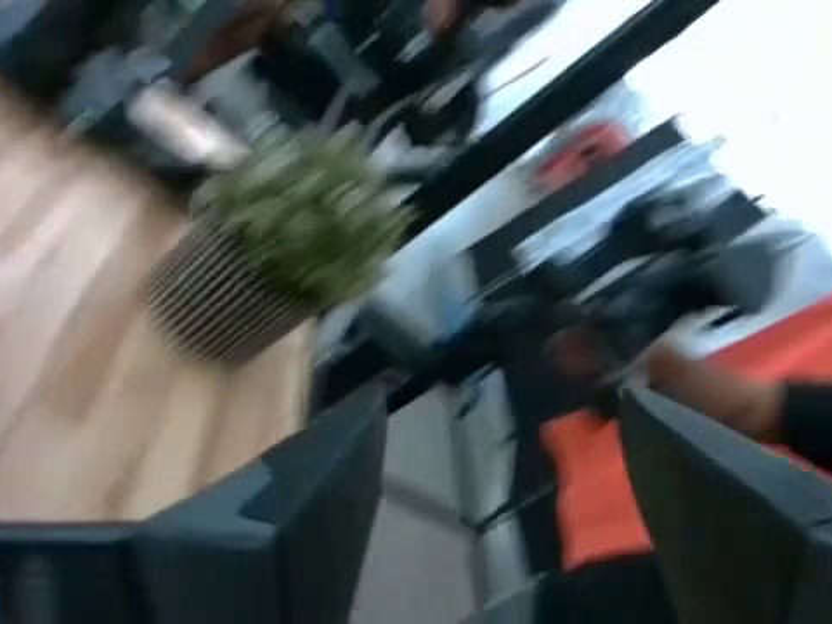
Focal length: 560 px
How far must the end effector move forward until its tips are level with the plant? Roughly is fine.
about 35 cm
Left or right: which way must the jaws travel to line up with the plant?
left
